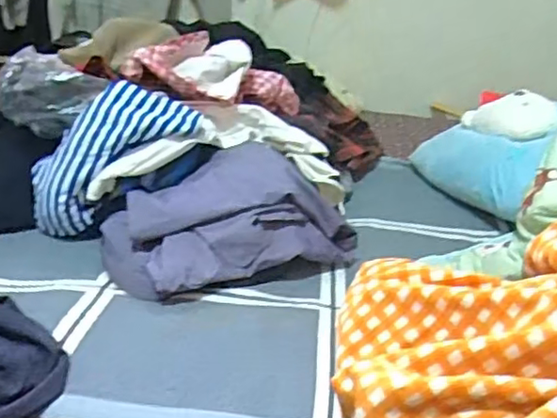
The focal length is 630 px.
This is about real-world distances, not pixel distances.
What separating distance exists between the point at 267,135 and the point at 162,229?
0.277 metres

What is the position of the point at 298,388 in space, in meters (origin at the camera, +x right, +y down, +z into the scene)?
(0.023, 0.207, 0.732)

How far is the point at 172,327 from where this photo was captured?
830mm

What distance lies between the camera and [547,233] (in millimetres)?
738

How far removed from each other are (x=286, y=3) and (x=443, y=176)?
26.67 inches

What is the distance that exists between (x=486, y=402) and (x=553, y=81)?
1630 millimetres

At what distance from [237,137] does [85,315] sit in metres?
0.412

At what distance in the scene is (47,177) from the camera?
104.0cm

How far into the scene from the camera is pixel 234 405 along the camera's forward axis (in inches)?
27.84

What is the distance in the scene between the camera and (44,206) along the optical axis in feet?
3.412

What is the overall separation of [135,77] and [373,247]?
0.522 m

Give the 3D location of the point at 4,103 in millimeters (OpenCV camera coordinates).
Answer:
(-445, -172, 1020)

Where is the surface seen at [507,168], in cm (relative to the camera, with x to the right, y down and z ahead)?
(40.1, -7.2, 111.8)

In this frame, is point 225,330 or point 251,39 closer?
point 225,330

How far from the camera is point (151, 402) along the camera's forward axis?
0.702 metres

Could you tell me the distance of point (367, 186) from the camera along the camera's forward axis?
1.317m

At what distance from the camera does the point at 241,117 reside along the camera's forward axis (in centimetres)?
108.8

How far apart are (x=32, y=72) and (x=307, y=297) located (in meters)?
0.581

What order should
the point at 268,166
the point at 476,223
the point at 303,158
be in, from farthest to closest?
the point at 476,223 → the point at 303,158 → the point at 268,166

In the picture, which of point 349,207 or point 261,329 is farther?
point 349,207

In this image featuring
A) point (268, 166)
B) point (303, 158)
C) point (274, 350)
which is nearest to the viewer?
point (274, 350)

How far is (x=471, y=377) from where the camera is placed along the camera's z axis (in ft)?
1.847

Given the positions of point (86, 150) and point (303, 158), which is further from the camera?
point (303, 158)
